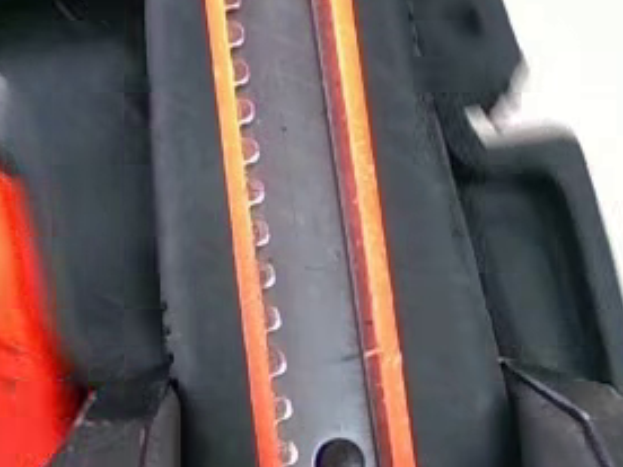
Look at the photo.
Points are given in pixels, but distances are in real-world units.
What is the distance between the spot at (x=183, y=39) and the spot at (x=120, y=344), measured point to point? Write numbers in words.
Four centimetres.
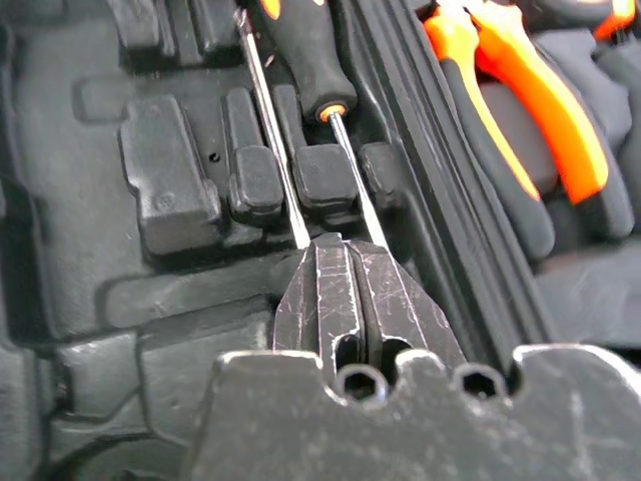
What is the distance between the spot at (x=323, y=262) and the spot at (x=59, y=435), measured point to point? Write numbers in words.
Eight centimetres.
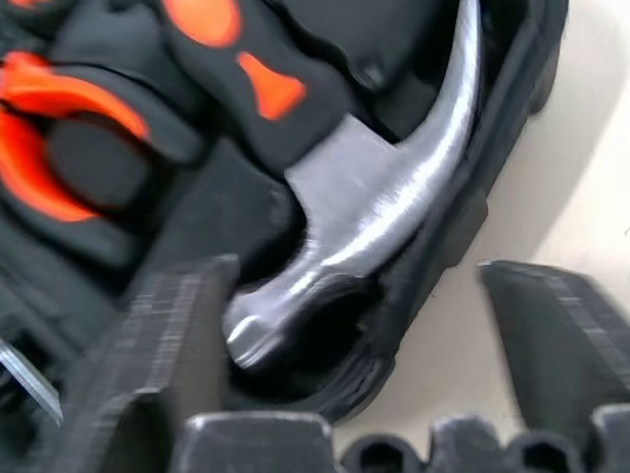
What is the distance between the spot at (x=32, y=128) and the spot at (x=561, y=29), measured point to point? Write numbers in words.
Seventeen centimetres.
